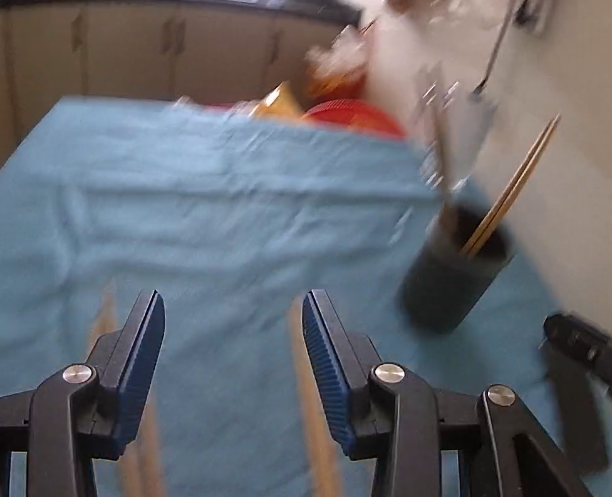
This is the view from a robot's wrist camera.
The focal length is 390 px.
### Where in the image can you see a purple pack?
Can't see any purple pack.

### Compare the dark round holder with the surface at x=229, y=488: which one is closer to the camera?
The surface at x=229, y=488.

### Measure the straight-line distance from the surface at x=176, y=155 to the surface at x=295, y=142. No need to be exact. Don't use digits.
One hundred eighty-five millimetres.

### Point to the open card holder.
Not in the image.

